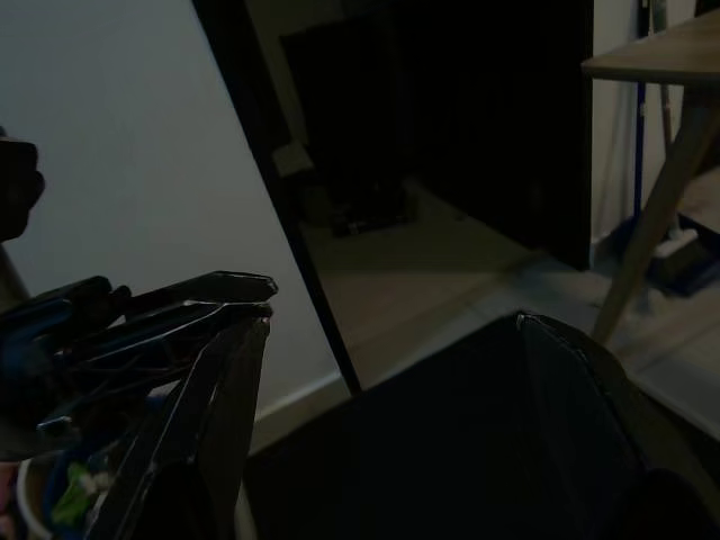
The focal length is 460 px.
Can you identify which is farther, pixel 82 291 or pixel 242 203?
pixel 242 203

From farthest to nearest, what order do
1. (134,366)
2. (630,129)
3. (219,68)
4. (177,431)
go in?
1. (630,129)
2. (219,68)
3. (134,366)
4. (177,431)

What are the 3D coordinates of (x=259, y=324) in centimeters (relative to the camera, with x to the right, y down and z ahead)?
(-2.4, 1.4, 10.8)

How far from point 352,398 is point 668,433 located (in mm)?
1085

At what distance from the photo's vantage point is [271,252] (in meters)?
0.92

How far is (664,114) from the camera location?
46.29 inches

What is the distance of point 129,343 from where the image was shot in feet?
0.46

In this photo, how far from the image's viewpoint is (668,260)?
3.899 feet

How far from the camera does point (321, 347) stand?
1063 millimetres

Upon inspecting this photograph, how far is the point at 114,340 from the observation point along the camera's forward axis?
5.72 inches

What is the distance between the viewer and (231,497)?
8.6cm

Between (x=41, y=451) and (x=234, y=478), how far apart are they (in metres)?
0.11

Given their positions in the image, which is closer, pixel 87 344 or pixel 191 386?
pixel 191 386

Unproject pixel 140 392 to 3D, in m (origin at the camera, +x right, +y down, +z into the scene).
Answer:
(-0.070, 0.041, 0.145)

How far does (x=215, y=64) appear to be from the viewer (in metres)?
0.76

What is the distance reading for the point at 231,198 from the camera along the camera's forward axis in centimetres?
85.1

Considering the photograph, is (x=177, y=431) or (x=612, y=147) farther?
(x=612, y=147)

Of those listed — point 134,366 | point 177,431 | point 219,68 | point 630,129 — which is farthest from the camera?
point 630,129

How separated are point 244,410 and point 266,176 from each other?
80.5 cm

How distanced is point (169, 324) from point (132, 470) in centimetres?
7.9

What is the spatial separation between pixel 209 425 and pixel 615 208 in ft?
4.70

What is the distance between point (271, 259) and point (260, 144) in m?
0.23

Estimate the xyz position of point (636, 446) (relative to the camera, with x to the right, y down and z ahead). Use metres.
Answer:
(0.040, 0.027, 0.066)
